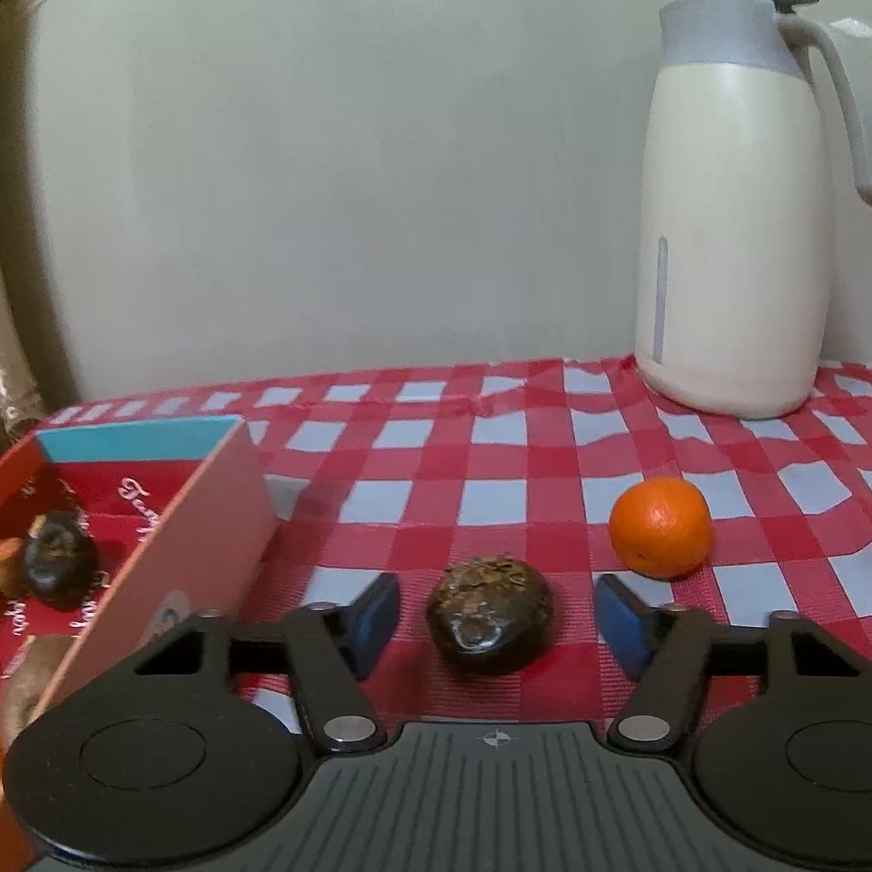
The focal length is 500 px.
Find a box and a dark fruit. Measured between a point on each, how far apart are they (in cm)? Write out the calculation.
Box: pixel (167, 549), depth ≈ 13.4 cm
Dark fruit: pixel (491, 607), depth ≈ 14.8 cm
Difference across the image ≈ 10.5 cm
Depth difference = 14.8 − 13.4 = 1.4 cm
Total distance = √(difference across the image² + depth difference²) = √(10.5² + 1.4²) = 10.6 cm
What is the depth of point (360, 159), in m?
0.331
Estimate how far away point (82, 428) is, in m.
0.202
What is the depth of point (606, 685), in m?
0.147
